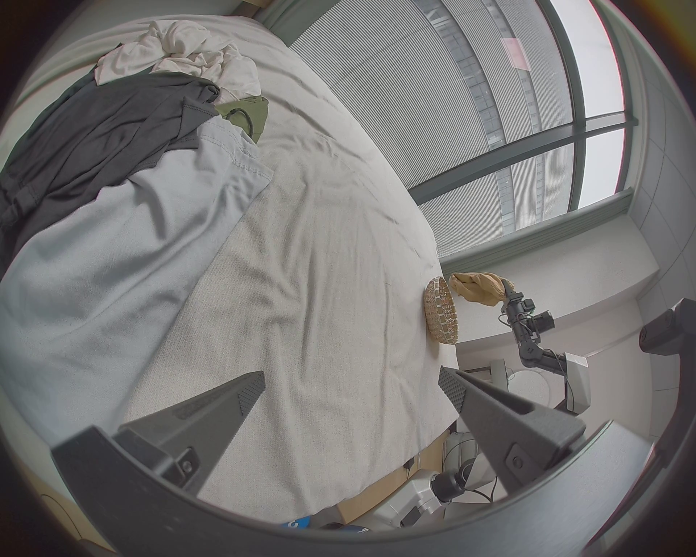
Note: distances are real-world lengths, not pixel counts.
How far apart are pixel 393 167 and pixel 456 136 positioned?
0.522 m

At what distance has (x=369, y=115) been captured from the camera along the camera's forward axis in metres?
0.943

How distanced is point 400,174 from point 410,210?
0.476 metres

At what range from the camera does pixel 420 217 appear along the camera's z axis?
127.8 cm

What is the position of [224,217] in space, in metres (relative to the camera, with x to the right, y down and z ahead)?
(-0.140, -0.070, 0.182)

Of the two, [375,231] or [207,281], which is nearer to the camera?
[207,281]

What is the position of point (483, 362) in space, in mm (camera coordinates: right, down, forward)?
(1671, 1027, 1903)

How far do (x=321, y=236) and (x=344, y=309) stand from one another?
5.34 inches

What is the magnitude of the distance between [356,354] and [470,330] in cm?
194.2

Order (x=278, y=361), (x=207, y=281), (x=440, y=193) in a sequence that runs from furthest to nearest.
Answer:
(x=440, y=193) → (x=278, y=361) → (x=207, y=281)

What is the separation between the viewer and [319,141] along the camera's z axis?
421 millimetres

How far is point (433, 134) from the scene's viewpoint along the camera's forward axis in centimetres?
101.5

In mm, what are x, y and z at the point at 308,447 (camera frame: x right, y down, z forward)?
(-50, 211, 184)

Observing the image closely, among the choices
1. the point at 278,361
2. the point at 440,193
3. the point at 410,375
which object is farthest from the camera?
the point at 440,193

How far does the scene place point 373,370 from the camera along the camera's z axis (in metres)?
0.337

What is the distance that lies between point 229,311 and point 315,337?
0.405 ft

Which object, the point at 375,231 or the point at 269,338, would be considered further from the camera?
the point at 375,231

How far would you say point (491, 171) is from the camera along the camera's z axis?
104.9 centimetres

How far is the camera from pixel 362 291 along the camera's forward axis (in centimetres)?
38.5

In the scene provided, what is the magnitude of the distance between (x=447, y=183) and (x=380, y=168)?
29.67 inches

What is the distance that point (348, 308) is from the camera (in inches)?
13.23

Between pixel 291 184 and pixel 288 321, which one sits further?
pixel 291 184

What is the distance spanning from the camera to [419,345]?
0.530 metres
